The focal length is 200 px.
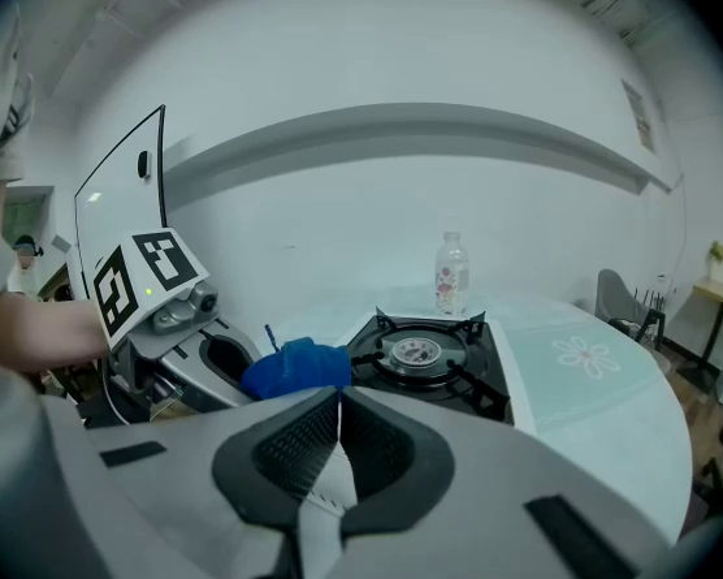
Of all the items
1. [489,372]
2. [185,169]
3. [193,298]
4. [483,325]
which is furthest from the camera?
[185,169]

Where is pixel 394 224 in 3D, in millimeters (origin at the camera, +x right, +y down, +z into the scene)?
(143, -275, 812)

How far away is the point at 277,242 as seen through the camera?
2.759 feet

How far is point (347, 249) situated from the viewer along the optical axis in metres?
0.845

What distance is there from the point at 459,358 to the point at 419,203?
0.722 metres

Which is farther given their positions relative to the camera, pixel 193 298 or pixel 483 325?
pixel 483 325

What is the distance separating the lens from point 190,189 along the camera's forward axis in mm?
760

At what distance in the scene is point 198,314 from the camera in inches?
5.54

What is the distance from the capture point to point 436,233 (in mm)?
817

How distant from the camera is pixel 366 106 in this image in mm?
551

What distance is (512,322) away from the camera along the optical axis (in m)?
0.457

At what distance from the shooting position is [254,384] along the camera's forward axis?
13.6 cm

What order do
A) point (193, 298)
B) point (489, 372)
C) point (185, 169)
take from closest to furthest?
point (193, 298)
point (489, 372)
point (185, 169)

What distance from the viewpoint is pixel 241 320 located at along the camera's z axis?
0.958m

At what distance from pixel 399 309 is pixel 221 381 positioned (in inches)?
21.92

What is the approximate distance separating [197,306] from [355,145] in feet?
2.834

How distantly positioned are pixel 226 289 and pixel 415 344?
1.013 m

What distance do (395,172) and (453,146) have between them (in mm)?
291

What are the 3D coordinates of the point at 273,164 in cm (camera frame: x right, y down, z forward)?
(-38.5, -56.4, 74.3)

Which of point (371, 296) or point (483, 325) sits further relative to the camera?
point (371, 296)

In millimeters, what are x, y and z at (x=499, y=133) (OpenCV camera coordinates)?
(662, -719, 680)

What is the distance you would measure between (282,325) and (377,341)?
402 millimetres

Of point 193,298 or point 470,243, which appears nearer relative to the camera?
point 193,298
